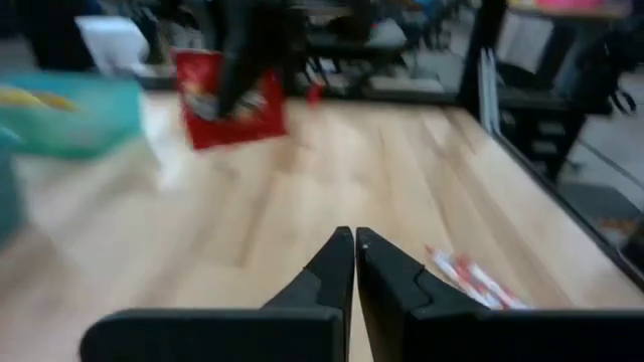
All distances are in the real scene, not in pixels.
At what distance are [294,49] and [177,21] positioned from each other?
0.121m

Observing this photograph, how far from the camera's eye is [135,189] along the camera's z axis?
1.124 feet

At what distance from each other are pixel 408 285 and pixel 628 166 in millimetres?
3242

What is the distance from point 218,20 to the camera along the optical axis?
222 mm

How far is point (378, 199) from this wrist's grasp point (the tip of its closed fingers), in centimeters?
24.5

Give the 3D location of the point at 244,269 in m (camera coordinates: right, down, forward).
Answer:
(-0.064, 0.068, 0.257)

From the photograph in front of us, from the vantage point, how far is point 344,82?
0.631m

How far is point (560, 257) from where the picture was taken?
287 mm

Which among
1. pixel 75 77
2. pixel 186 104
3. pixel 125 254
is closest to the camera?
pixel 186 104

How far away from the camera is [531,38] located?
3.256m

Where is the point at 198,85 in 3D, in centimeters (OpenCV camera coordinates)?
(-8.4, -6.5, 21.5)

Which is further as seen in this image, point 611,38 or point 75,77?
point 611,38

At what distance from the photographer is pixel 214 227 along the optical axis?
0.977ft

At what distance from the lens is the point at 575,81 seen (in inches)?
25.05

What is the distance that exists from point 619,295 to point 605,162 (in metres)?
2.901

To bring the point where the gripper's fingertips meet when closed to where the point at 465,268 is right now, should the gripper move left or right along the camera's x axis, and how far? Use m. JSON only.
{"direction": "right", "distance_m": 0.106}

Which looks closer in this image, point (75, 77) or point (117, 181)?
point (117, 181)

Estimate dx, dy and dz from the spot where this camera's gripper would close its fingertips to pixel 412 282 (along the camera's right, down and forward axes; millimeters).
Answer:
(8, 1, -42)

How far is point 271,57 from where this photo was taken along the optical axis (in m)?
0.227

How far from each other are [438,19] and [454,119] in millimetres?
170

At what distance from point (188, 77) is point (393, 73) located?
20.13 inches

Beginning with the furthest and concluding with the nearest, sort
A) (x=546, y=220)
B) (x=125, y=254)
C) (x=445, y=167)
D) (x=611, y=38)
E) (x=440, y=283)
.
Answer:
1. (x=611, y=38)
2. (x=445, y=167)
3. (x=546, y=220)
4. (x=125, y=254)
5. (x=440, y=283)

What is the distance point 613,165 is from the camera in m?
2.447

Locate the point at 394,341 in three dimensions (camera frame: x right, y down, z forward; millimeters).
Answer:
(14, 31, 65)

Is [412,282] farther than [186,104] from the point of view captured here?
No

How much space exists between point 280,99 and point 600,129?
10.760 feet

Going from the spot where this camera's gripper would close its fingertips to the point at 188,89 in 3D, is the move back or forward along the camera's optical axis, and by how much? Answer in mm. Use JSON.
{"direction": "forward", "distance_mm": 105}
